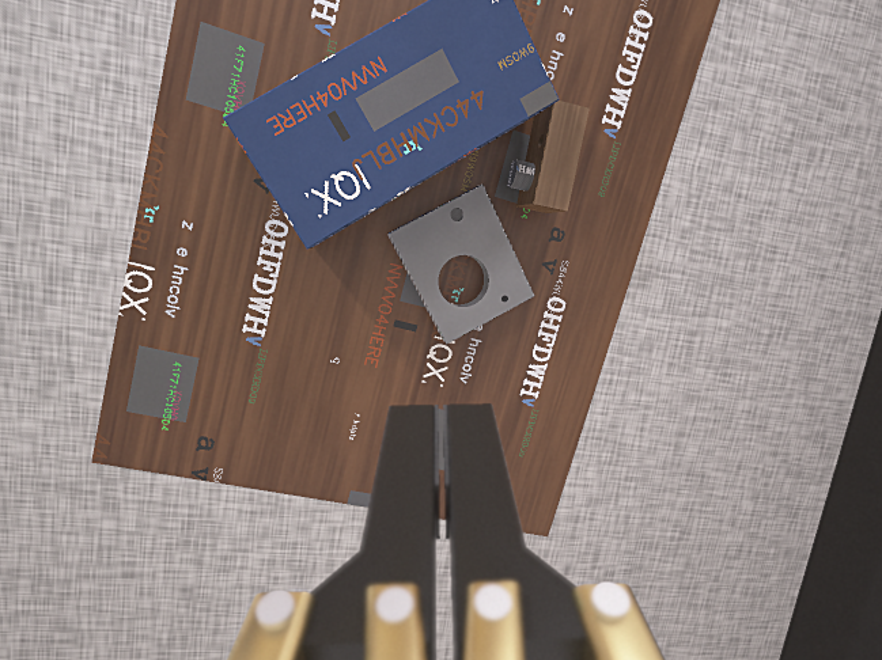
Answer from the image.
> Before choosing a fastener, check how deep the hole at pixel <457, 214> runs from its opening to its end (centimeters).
Approx. 0.5 cm
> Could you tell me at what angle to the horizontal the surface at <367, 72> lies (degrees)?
Approx. 0 deg
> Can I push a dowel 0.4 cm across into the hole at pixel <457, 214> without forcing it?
Yes
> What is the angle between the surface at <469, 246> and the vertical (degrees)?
Approx. 90 deg
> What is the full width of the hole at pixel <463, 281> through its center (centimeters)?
Approx. 3.4 cm
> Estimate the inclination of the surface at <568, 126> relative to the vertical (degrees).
Approx. 90 deg
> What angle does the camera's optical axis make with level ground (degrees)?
Approx. 76 deg
